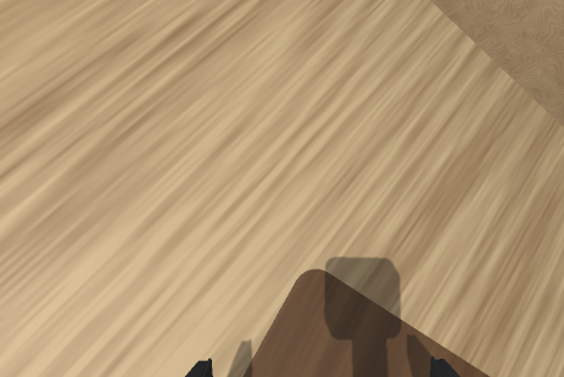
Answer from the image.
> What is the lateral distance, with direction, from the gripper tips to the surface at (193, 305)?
left 5.8 cm
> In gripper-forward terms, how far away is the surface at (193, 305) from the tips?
5.7 cm
